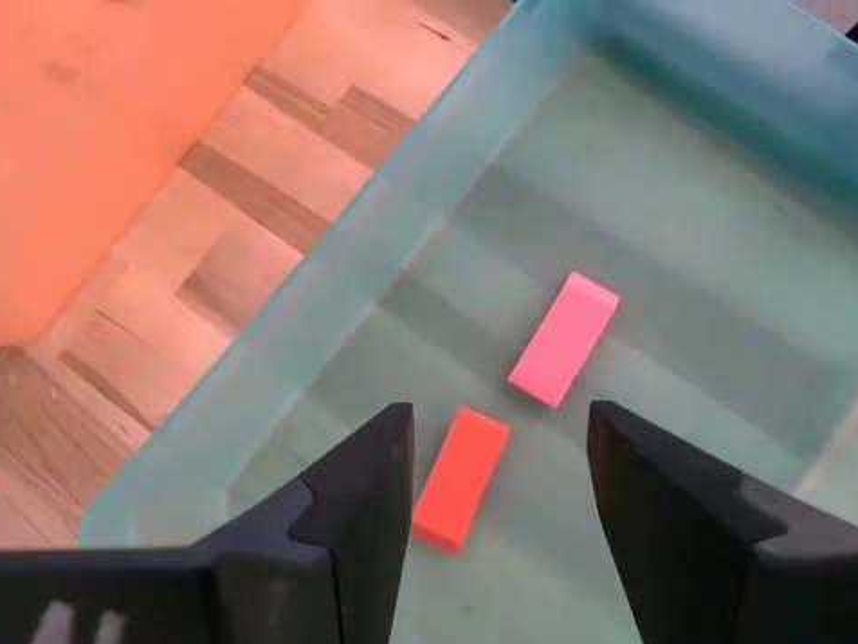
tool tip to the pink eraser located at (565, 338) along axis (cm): 11
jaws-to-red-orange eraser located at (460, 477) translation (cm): left by 1, down by 7, forward by 8
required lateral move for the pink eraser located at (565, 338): right
